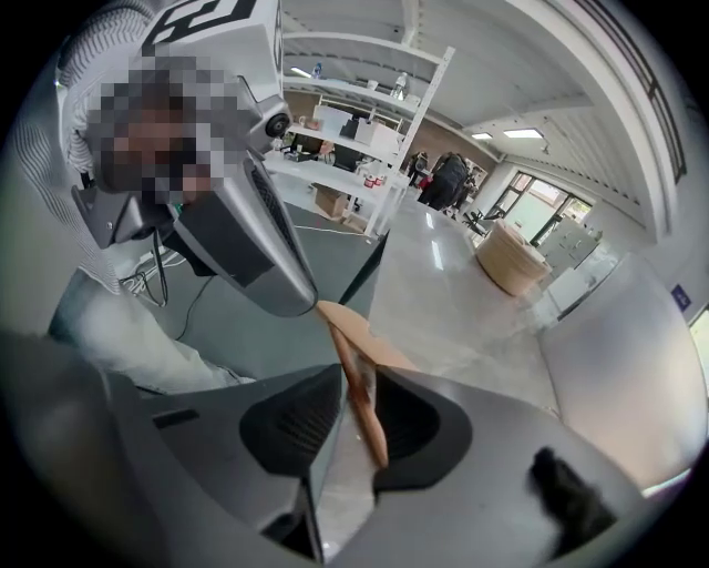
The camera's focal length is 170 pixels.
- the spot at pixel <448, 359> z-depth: 14 centimeters
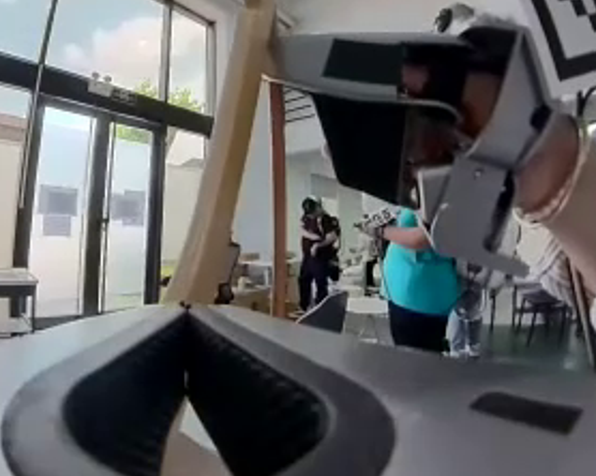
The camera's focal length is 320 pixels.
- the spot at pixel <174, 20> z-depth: 378 centimeters
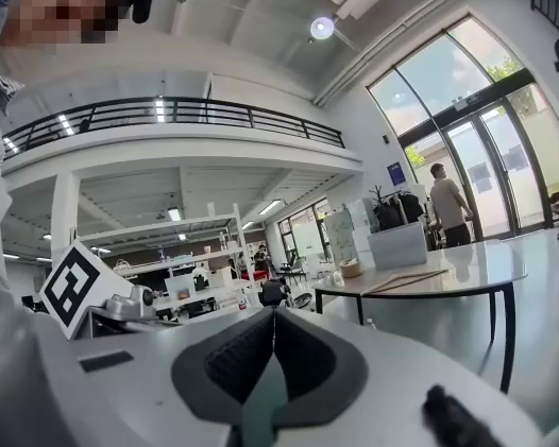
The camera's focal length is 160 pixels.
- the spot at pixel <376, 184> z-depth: 352 centimeters
